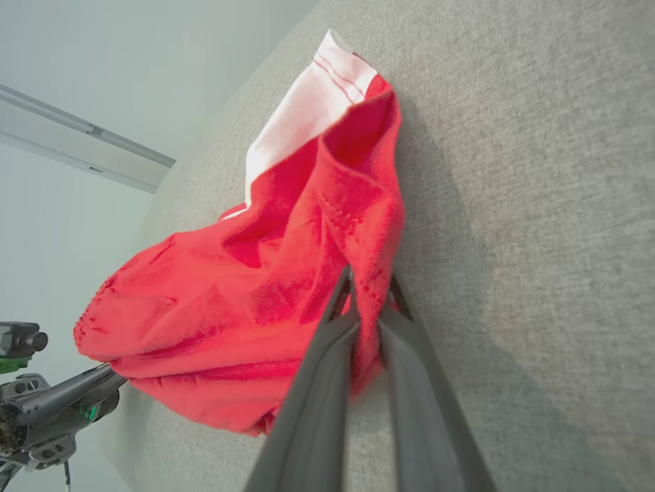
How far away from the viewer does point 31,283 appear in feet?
2.70

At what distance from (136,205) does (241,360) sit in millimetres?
1041

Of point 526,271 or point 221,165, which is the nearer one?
point 526,271

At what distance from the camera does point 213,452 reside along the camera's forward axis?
0.688 ft

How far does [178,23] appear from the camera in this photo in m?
0.64

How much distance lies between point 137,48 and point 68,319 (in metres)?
0.65

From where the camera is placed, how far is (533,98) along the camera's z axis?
9.8cm

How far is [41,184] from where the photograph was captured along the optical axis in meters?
0.88

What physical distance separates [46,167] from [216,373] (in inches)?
40.23

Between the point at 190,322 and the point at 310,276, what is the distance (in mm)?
77

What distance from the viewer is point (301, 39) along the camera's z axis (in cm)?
25.8

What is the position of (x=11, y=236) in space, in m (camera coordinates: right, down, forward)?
(-0.734, -0.023, 0.815)

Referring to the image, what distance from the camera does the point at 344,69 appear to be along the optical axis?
0.16 m

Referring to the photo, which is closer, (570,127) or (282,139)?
(570,127)

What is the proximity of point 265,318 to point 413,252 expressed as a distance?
0.07 meters

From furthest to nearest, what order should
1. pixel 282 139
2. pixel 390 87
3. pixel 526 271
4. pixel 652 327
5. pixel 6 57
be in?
1. pixel 6 57
2. pixel 282 139
3. pixel 390 87
4. pixel 526 271
5. pixel 652 327

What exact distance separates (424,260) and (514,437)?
5.7cm

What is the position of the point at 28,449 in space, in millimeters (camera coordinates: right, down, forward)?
(-241, 164, 278)

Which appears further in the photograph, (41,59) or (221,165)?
(41,59)

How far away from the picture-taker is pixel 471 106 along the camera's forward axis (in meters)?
0.12

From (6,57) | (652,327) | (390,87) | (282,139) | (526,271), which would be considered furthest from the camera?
(6,57)

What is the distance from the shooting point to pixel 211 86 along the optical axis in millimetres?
778

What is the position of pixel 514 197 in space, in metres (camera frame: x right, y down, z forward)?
(0.055, -0.014, 0.095)
